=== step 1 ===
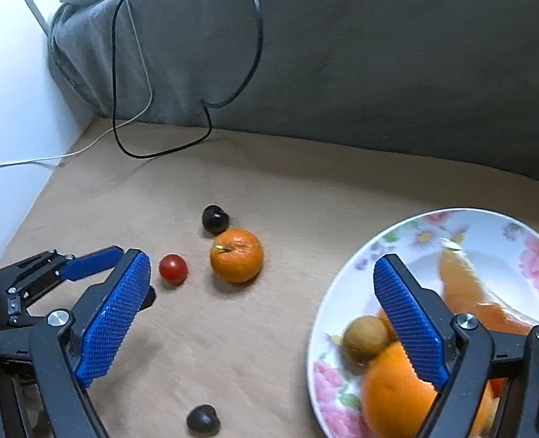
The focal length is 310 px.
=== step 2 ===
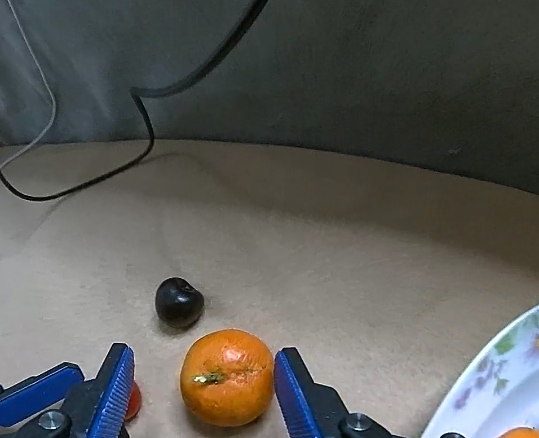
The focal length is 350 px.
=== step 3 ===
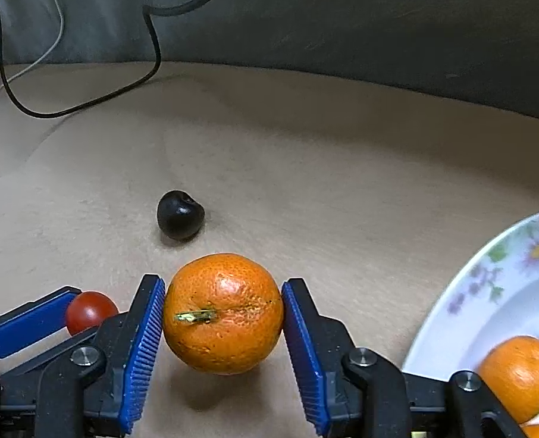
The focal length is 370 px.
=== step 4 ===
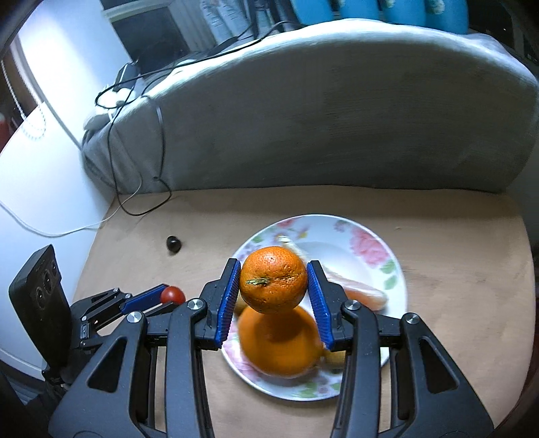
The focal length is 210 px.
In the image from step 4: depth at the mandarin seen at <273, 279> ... 104mm.
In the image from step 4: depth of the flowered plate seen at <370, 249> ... 175mm.
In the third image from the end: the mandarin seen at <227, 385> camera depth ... 120mm.
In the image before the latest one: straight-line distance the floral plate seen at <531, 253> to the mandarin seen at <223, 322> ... 128mm.
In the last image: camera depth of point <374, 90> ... 141mm.
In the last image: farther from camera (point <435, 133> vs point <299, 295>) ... Point <435, 133>.
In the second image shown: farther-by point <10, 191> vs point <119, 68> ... 78mm.
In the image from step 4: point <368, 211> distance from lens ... 227mm.
